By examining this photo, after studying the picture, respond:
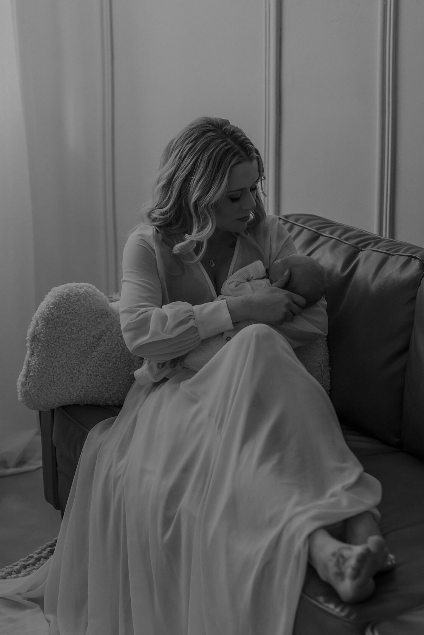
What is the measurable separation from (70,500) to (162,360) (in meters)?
0.38

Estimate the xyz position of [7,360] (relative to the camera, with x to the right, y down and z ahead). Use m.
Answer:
(-0.69, 0.14, 3.14)

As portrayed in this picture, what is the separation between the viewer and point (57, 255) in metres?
3.39

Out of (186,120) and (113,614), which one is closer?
(113,614)

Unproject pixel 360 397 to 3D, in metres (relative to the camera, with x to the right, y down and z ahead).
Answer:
(0.34, 0.19, 2.11)

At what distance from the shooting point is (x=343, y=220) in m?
2.62

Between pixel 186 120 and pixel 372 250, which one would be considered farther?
pixel 186 120

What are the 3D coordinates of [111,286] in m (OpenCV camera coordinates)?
(-0.38, -0.12, 3.53)

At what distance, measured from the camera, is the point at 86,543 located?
6.70 feet

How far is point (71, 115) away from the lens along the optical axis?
133 inches

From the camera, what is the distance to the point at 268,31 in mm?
2733

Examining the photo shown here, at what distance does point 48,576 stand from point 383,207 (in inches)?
50.1

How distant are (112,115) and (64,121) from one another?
0.62 ft

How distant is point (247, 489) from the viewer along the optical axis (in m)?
1.64

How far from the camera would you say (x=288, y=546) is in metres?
1.52

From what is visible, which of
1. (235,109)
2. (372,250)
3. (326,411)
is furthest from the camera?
(235,109)

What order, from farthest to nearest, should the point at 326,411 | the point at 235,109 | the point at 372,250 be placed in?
the point at 235,109 > the point at 372,250 > the point at 326,411

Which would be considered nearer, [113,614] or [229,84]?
[113,614]

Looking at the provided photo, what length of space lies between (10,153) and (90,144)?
0.47 m

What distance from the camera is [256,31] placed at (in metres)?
2.80

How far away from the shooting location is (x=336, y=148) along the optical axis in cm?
260

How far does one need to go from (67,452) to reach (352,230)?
0.90m

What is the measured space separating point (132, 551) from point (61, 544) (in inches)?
12.4
